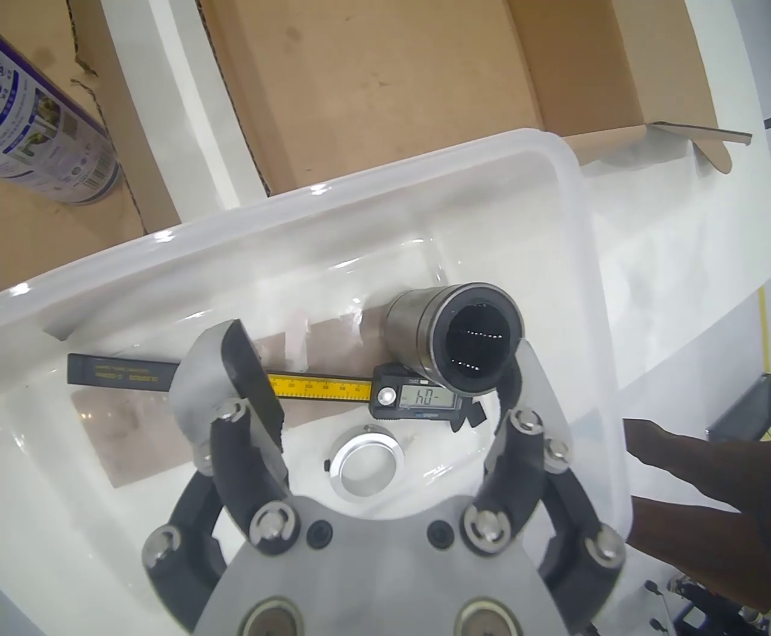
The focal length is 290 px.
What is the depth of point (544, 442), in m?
0.082
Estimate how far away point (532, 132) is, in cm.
9.8
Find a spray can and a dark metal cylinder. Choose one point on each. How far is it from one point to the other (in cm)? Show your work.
Spray can: pixel (79, 151), depth ≈ 10.6 cm
Dark metal cylinder: pixel (477, 330), depth ≈ 14.3 cm
Offset across the image ≈ 18.7 cm
Depth offset = 14.3 - 10.6 = 3.7 cm
Total distance = √(offset across the image² + depth offset²) = √(18.7² + 3.7²) = 19.1 cm
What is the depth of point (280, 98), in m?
0.160
